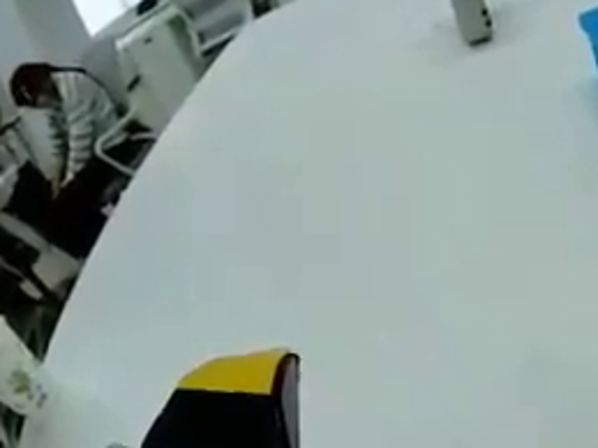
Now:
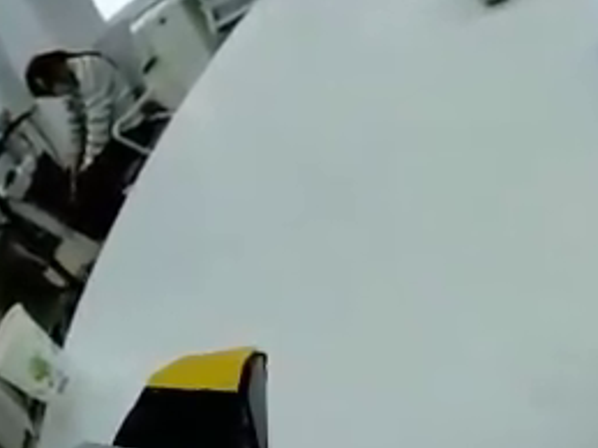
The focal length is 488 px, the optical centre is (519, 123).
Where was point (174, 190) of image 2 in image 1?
[158, 213]
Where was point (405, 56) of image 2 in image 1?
[390, 92]
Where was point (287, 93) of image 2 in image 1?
[273, 123]
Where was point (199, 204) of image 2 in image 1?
[183, 228]
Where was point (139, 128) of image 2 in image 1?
[122, 146]
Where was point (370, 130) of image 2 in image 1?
[355, 164]
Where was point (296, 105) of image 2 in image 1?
[282, 135]
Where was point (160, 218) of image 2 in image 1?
[143, 239]
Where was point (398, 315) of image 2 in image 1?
[381, 345]
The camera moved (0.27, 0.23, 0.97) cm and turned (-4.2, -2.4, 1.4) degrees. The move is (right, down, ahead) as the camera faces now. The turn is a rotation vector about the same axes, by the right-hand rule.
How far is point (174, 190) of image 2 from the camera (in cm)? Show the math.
Match in image 1: (158, 213)
Lens distortion: too large to triangulate
Depth ≈ 43.7 cm
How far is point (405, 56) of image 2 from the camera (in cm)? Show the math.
Match in image 1: (390, 92)
Lens distortion: small
Corrected for the turn = (390, 92) rotated by (4.2, 2.4, -1.4) degrees = (410, 59)
Shift in x = 410 - 405 = 5 px, too small to triangulate
Depth ≈ 47.2 cm
